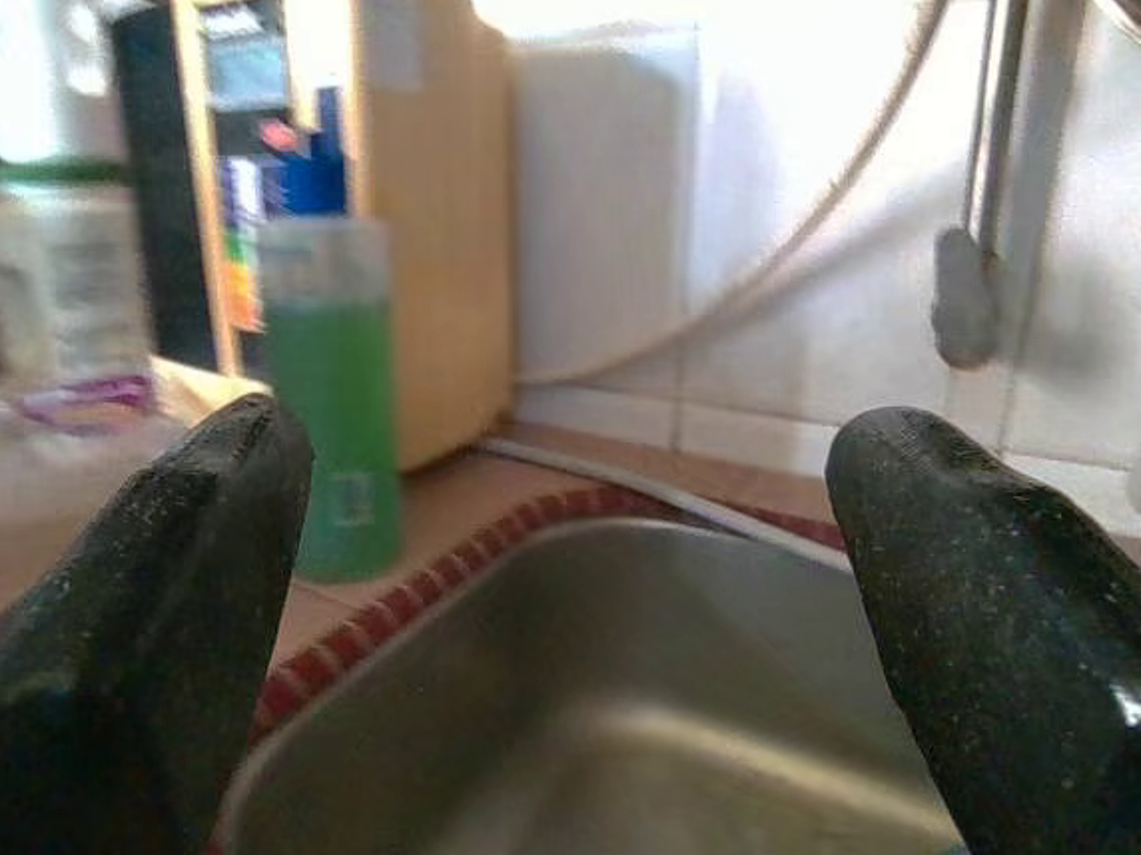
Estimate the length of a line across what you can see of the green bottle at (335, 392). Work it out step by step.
True span ≈ 16.6 cm
Edge pixels: (318, 218), (355, 579)
Apparent span = sqrt((355 - 318)^2 + (579 - 218)^2) = 363 px
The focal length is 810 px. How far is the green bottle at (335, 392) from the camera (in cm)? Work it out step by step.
Distance from the camera = focal length * true span / apparent span = 810 * 16.6 / 363 = 37.0 cm
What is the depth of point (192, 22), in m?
0.440
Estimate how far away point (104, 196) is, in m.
0.584
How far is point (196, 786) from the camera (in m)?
0.066
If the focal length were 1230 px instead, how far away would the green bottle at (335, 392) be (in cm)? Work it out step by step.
Distance from the camera = focal length * true span / apparent span = 1230 * 16.6 / 363 = 56.2 cm
